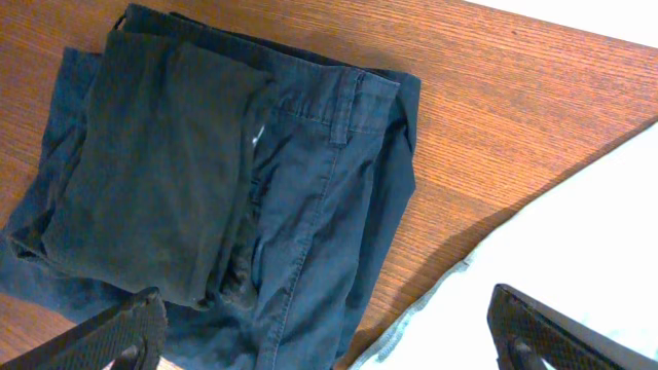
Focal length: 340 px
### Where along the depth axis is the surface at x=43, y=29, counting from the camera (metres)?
Depth: 0.308 metres.

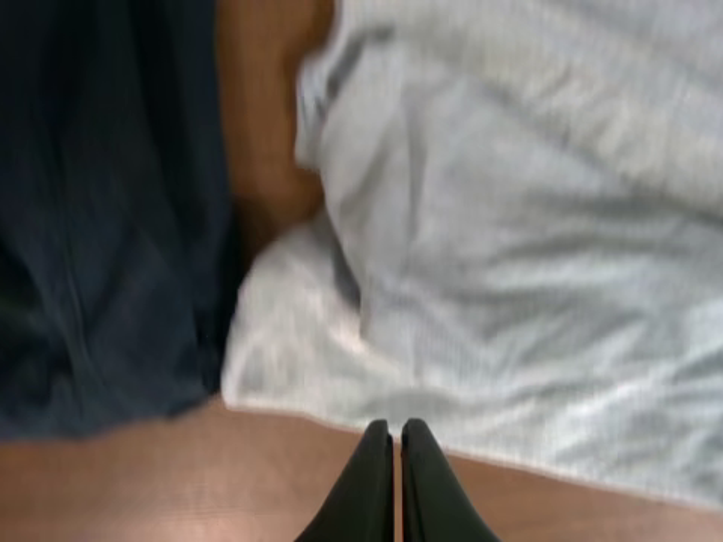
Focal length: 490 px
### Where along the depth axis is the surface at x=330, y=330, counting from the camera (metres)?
Depth: 0.194 metres.

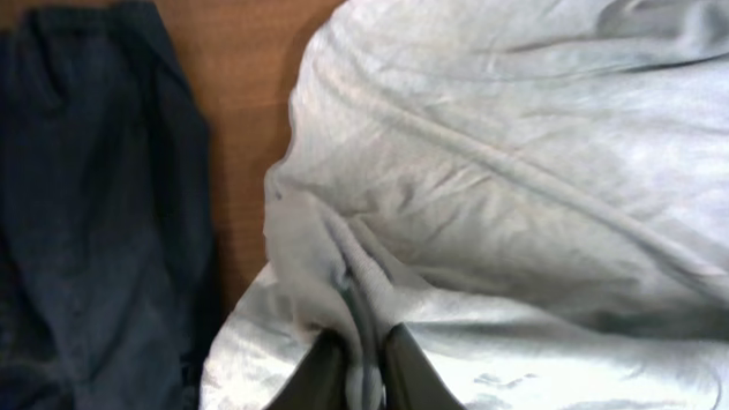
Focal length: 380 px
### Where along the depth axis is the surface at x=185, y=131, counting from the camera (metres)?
Depth: 0.214 metres.

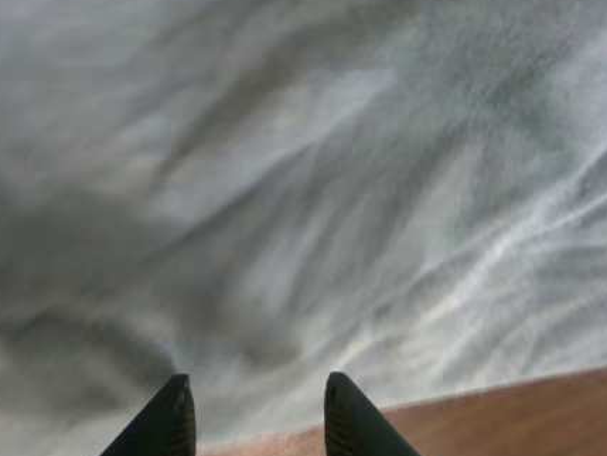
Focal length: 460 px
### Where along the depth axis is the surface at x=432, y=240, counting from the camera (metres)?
Depth: 0.110 metres.

